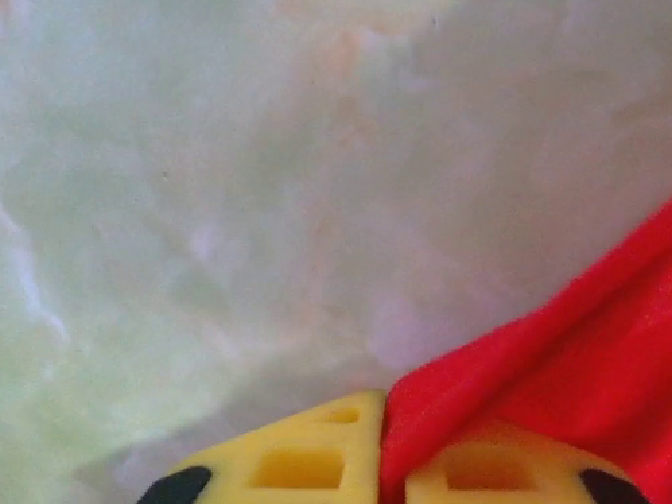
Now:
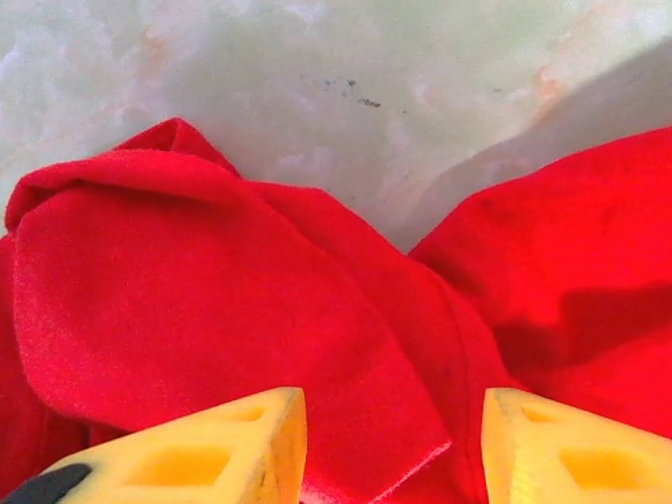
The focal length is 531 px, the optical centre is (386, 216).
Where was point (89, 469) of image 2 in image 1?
on the gripper
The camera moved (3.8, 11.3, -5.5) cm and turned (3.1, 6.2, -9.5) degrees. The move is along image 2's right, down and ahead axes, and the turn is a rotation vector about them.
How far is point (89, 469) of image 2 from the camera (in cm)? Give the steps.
In image 1: it moves with the camera, so can't triangulate
Estimated depth ≈ 6.4 cm
